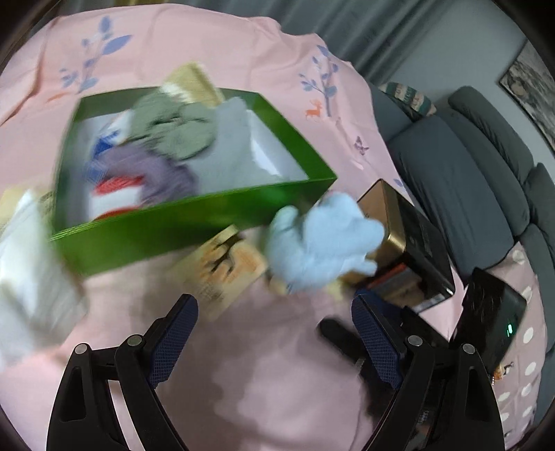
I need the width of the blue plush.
6.5 cm
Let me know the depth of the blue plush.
15.7 cm
